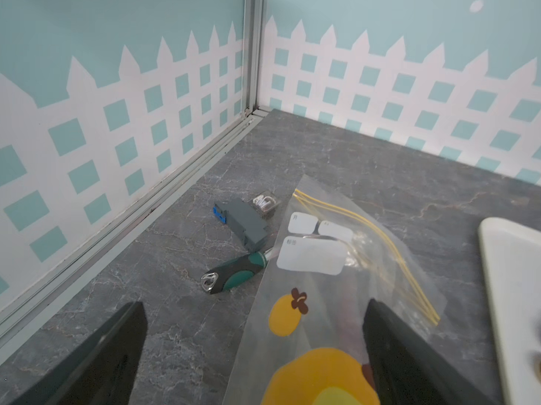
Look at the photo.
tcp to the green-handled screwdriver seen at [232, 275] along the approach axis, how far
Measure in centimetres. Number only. 10
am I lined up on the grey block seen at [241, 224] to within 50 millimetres no
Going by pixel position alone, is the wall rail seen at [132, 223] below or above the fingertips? above
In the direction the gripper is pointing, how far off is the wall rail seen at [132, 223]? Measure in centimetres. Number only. 18
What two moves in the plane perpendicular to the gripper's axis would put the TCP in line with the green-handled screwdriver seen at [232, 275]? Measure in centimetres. left: 2, down: 9
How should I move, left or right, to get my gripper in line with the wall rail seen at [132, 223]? left
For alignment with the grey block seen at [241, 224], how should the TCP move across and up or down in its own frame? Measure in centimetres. left: 1, down: 7
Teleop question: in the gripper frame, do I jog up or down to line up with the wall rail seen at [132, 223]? down
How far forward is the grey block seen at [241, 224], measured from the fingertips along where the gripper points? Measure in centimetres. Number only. 15
